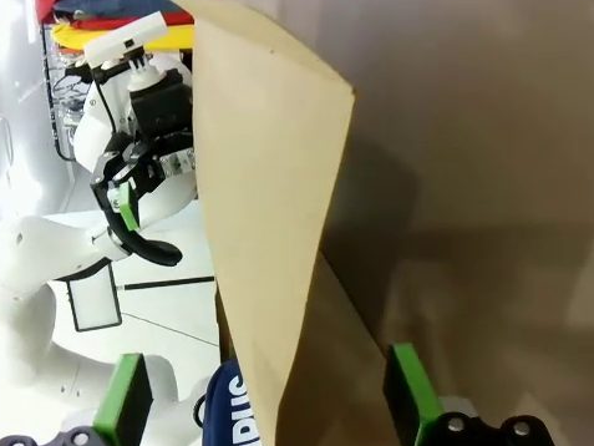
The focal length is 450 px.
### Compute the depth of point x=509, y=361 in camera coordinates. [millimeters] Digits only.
151

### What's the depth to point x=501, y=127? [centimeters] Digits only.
14.5

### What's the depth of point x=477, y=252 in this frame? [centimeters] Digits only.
16.8

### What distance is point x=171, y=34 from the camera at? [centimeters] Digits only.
148.4

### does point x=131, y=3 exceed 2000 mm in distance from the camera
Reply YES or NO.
NO

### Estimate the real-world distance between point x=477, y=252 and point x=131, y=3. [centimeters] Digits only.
161.7

